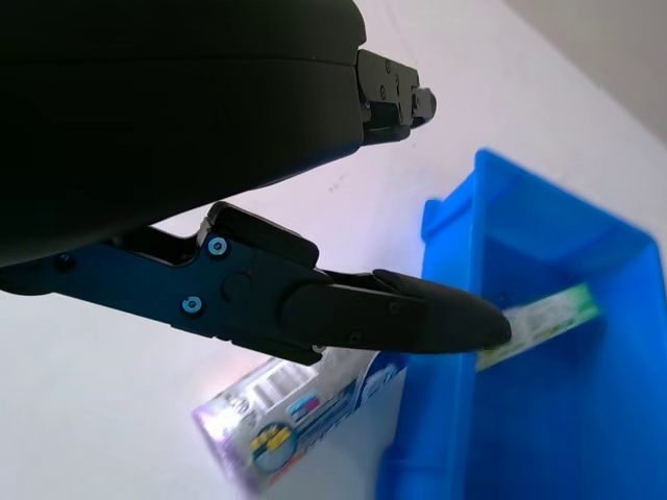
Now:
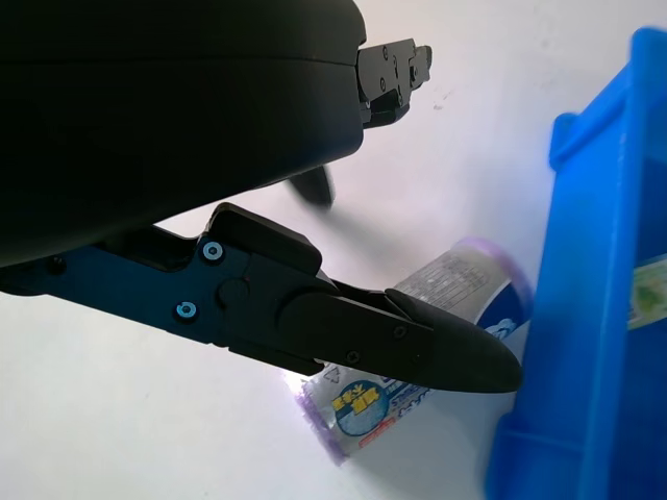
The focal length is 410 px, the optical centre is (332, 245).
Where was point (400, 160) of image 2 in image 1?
[305, 226]
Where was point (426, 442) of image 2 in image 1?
[325, 477]
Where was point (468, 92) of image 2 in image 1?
[361, 173]
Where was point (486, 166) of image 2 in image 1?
[374, 235]
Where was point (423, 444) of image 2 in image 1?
[322, 479]
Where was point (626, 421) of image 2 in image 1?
[477, 443]
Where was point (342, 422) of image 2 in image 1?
[258, 460]
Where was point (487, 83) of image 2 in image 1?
[375, 168]
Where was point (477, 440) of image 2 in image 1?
[367, 471]
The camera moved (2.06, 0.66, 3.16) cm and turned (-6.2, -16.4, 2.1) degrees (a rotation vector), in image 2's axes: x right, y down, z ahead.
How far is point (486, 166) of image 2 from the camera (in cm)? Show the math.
In image 1: (374, 235)
Lens distortion: small
With the camera's turn undone = (374, 235) rotated by (6.2, 16.4, -2.1) degrees = (500, 184)
Disparity in y = 184 - 166 = 18 px
Pixels from centre = 184 - 245 = -61 px
Depth = (focal length * move down - pixels from centre * move ahead) / disparity = (410 * 0.66 - (-61) * 3.16) / 18 = (270.6 - (-192.76)) / 18 = 463.36 / 18 = 25.7 cm
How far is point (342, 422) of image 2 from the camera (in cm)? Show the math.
In image 1: (258, 460)
Lens distortion: small
With the camera's turn undone = (258, 460) rotated by (6.2, 16.4, -2.1) degrees = (384, 405)
Disparity in x = 384 - 342 = 42 px
Pixels from centre = 384 - 332 = 52 px
Depth = (focal length * move right - pixels from centre * move ahead) / disparity = (410 * 2.06 - 52 * 3.16) / 42 = (844.6 - 164.32) / 42 = 680.28 / 42 = 16.2 cm
